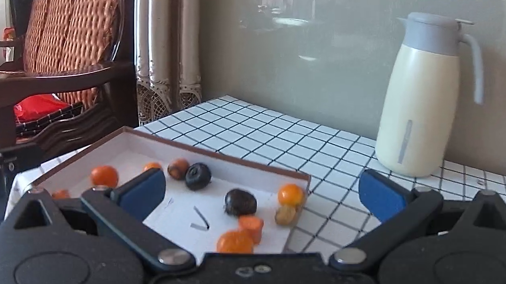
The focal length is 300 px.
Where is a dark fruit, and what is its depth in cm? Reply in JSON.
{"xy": [240, 202], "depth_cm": 36.3}
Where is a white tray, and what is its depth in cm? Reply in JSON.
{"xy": [126, 149], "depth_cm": 49.0}
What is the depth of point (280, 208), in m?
0.366
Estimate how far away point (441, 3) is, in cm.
48.1
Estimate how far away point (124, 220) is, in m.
0.068
